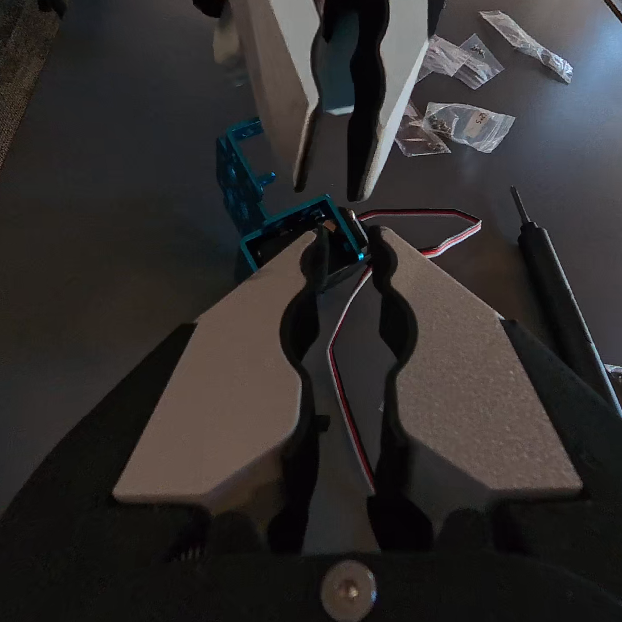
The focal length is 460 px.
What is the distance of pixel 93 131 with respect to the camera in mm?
212

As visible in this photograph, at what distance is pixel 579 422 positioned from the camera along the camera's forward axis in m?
0.07

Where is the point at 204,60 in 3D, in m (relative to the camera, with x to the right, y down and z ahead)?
(-0.059, -0.145, 0.258)

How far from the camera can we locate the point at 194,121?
233 millimetres

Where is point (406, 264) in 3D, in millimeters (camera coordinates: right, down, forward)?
(24, -12, 111)

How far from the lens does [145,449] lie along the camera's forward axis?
0.07 metres

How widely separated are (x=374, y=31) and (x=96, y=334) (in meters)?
0.14

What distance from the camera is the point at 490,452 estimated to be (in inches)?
2.71

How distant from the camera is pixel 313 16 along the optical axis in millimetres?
131

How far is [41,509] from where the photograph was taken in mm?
69

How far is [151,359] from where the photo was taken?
0.09 m

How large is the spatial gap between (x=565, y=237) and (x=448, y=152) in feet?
0.30

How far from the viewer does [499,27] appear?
1.305 feet

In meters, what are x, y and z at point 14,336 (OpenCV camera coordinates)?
(-0.095, 0.007, 0.162)
